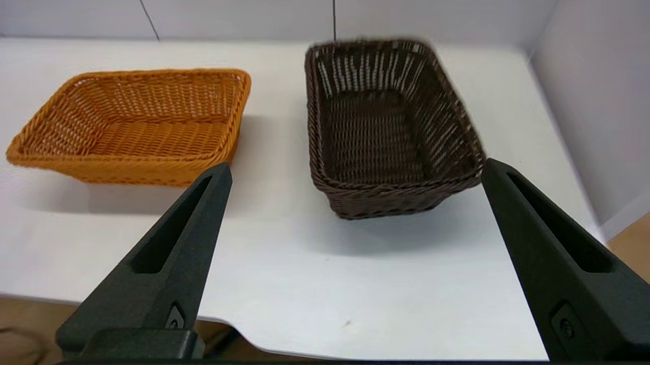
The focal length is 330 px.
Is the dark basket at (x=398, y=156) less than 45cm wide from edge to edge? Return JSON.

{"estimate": true}

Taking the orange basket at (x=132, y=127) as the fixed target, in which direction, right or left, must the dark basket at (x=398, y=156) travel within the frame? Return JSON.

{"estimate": "left"}

